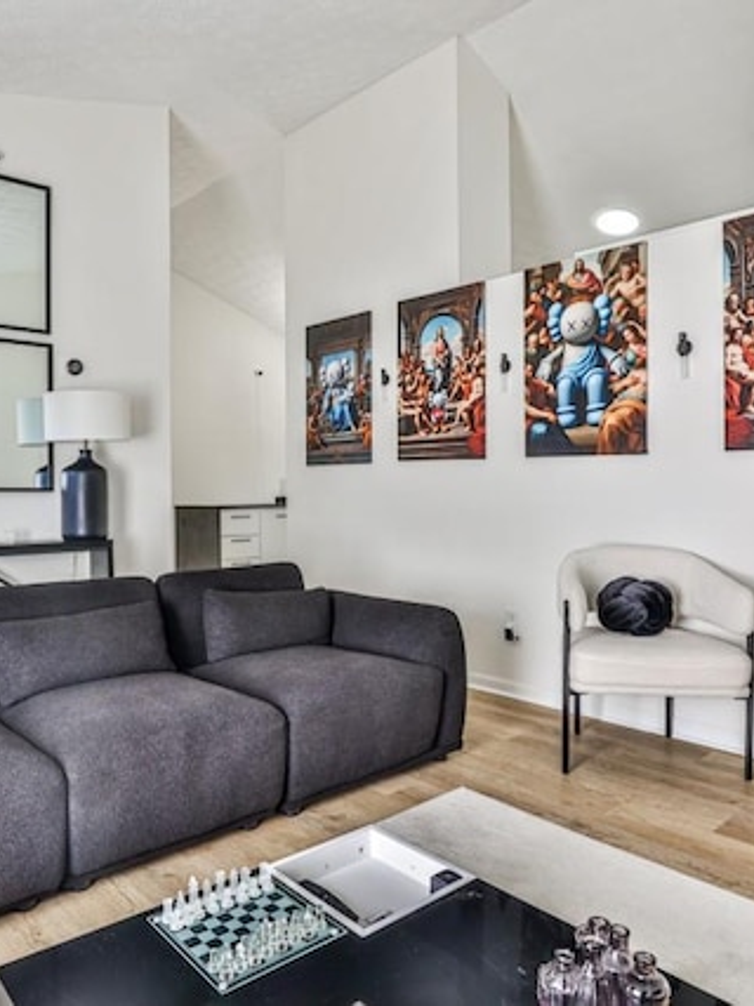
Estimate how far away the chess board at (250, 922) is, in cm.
140.5
